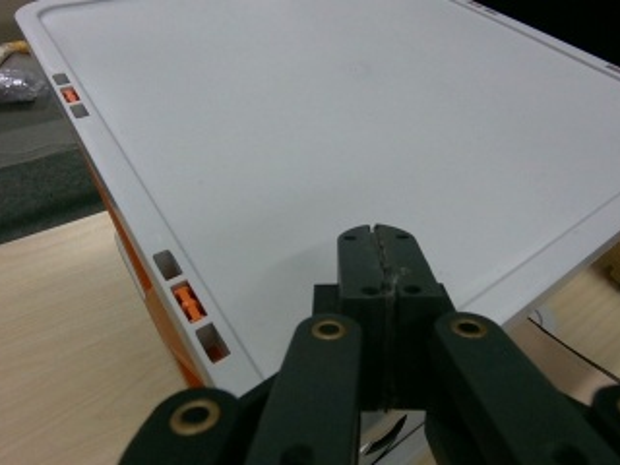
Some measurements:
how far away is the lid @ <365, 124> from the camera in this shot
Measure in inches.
6.4 inches.

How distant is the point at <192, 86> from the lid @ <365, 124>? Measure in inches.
2.9 inches.

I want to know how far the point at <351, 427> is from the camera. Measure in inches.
2.0 inches.

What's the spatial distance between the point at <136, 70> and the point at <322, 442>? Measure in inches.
7.1 inches.

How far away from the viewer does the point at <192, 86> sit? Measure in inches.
7.0 inches.

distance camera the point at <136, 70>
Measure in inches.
7.2 inches.

